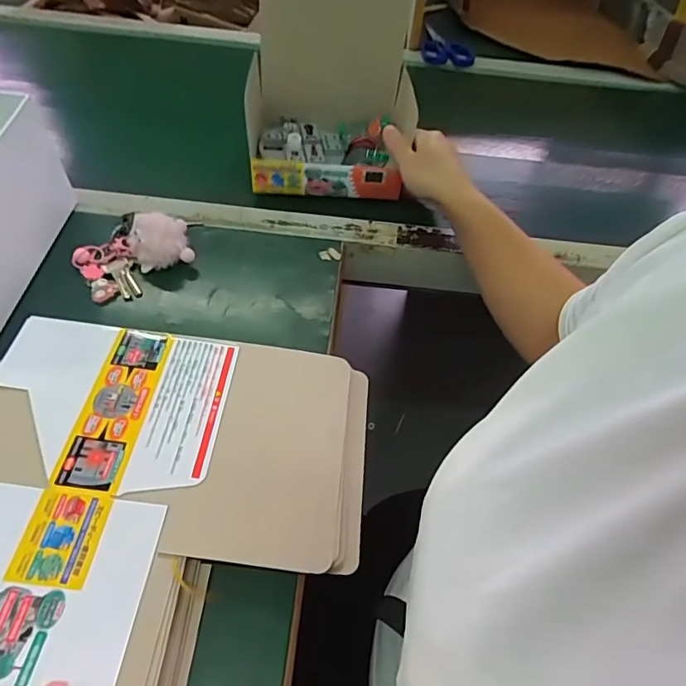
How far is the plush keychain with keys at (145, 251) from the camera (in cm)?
48.9
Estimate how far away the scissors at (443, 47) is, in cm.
83.7
